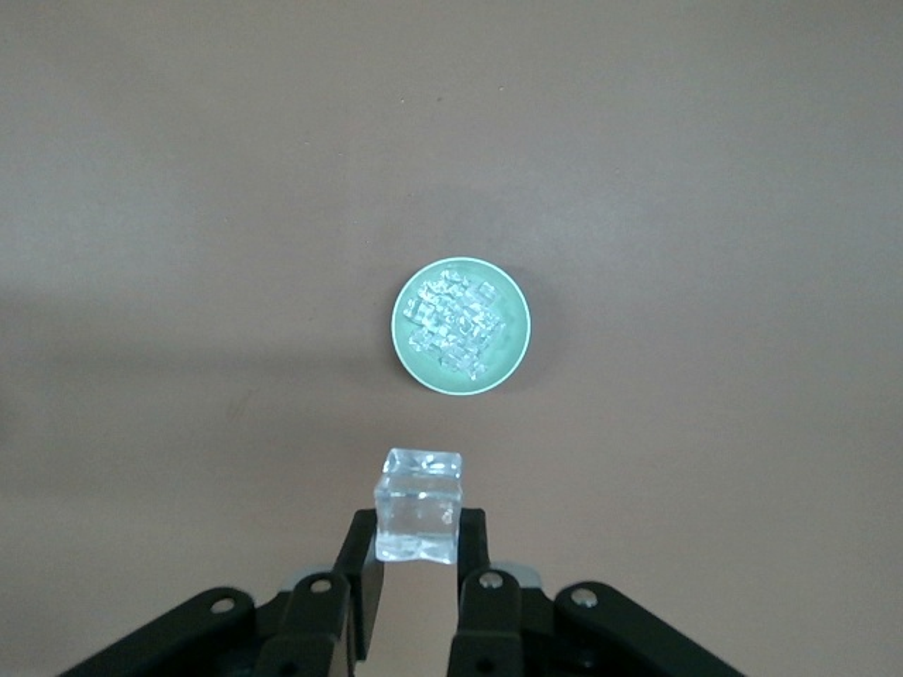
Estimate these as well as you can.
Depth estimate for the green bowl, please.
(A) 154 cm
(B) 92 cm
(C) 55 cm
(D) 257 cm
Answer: C
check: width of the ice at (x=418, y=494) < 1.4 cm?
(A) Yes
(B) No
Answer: B
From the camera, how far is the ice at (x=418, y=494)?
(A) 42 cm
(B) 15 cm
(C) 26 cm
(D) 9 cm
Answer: B
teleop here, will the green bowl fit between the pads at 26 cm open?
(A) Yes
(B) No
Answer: A
